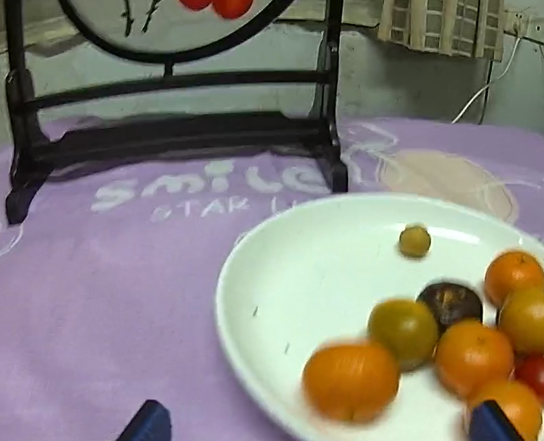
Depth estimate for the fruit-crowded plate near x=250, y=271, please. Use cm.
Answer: 27.2
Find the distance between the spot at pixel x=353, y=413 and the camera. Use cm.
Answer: 17.7
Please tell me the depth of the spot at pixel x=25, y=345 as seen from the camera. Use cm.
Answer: 23.2
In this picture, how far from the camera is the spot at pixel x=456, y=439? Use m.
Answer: 0.177
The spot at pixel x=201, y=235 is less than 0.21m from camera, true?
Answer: No
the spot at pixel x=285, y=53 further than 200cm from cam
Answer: No
